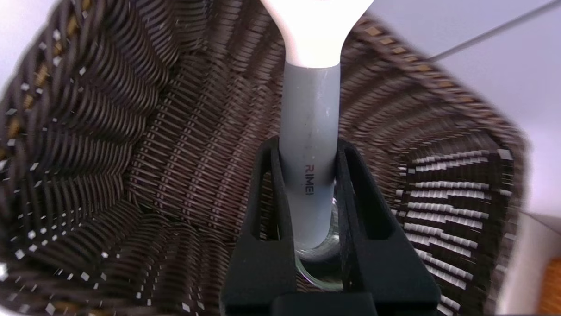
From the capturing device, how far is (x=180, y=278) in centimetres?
16.8

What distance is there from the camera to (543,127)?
0.227 meters

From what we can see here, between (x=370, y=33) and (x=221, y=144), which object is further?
(x=221, y=144)

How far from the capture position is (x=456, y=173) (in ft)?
0.827

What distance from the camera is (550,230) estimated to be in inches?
15.38

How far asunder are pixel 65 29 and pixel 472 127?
0.252 m

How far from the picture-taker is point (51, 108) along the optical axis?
121mm

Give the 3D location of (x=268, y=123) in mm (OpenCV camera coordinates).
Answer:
(-10, -29, 252)

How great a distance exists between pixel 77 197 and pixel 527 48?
0.881 feet

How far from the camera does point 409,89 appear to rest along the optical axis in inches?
8.11

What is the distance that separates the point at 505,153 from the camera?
0.220m

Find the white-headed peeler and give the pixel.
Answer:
[308, 120]

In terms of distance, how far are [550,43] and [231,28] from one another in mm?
195

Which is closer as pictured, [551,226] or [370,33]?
[370,33]

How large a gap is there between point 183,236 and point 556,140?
11.71 inches

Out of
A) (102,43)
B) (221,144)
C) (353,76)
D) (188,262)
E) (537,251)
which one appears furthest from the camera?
(537,251)

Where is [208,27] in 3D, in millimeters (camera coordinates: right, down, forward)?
(-50, -91, 206)

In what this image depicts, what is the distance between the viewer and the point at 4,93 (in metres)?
0.110
